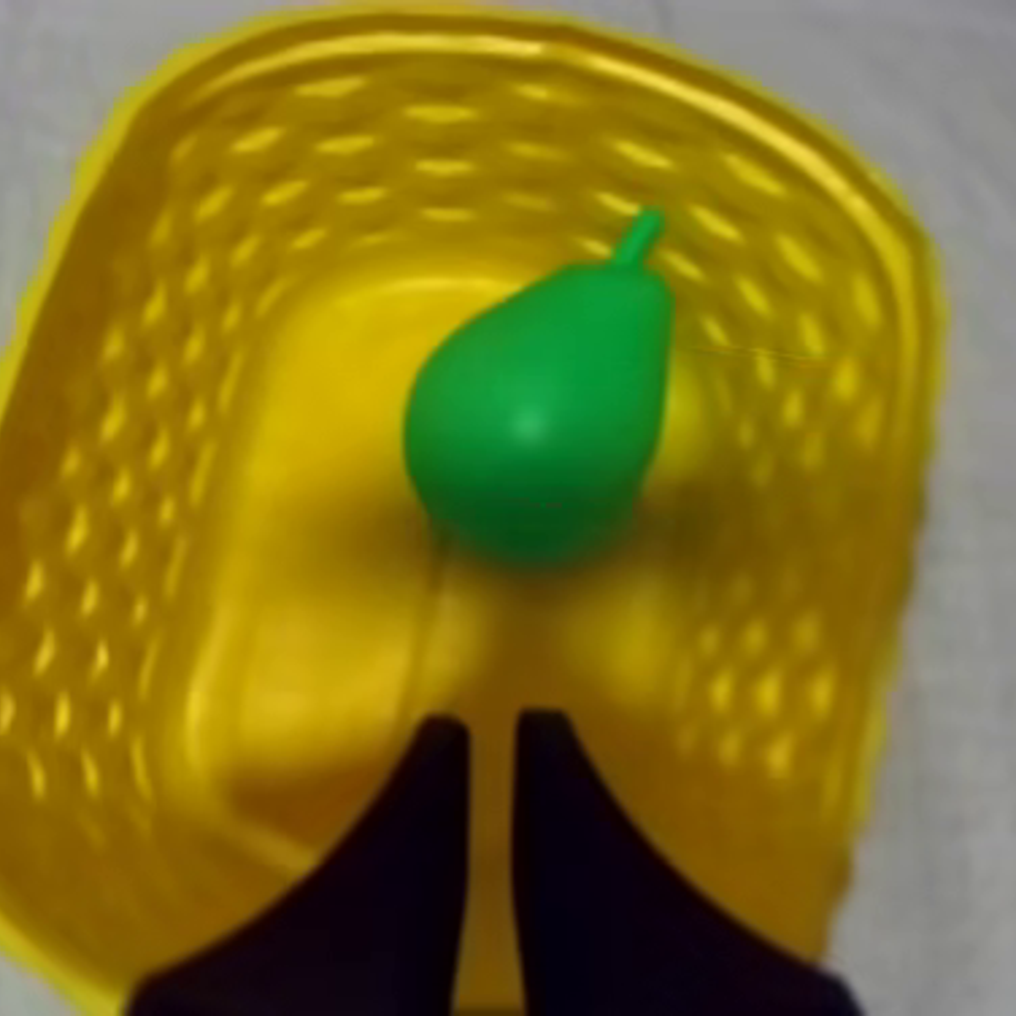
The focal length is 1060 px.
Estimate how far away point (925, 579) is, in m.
0.295
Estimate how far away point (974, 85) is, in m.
0.333
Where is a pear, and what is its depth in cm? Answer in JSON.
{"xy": [544, 420], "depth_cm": 23.8}
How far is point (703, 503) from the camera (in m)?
0.285
